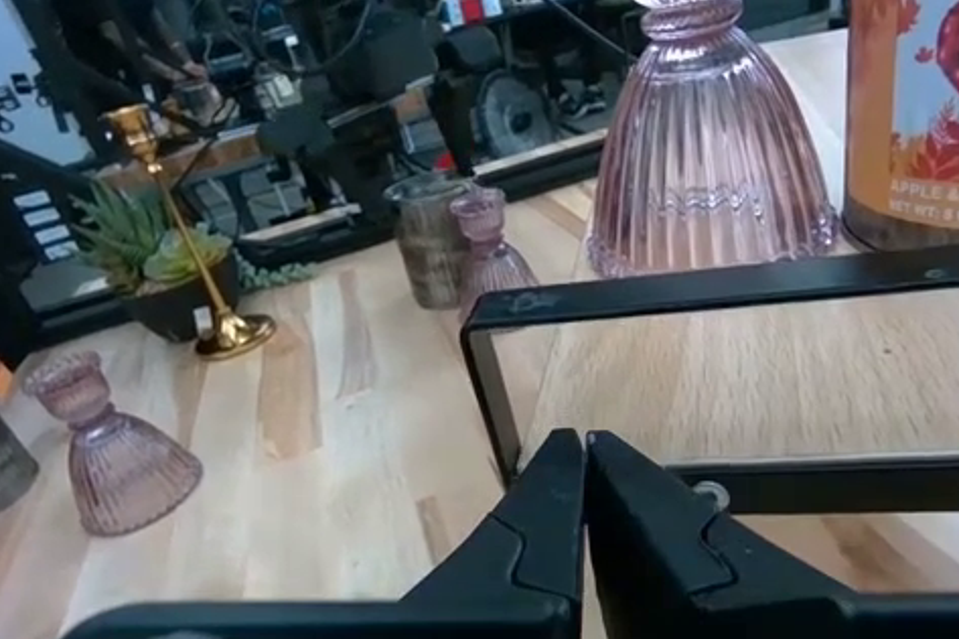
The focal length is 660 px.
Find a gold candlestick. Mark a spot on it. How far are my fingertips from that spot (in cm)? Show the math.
Where the fingertips would meet: at (594, 467), depth ≈ 10.9 cm
Gold candlestick: at (240, 333), depth ≈ 54.5 cm
Ahead = object depth - fingertip depth = 54.5 - 10.9 = 43.6 cm
Right of the fingertips ≈ -25.3 cm
Down from the fingertips ≈ -3.6 cm
Distance = sqrt(ahead^2 + right^2 + down^2) = sqrt(43.6^2 + (-25.3)^2 + (-3.6)^2) = 50.5 cm
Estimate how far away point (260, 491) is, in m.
0.376
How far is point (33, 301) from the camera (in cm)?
64.6
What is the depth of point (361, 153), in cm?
48.7
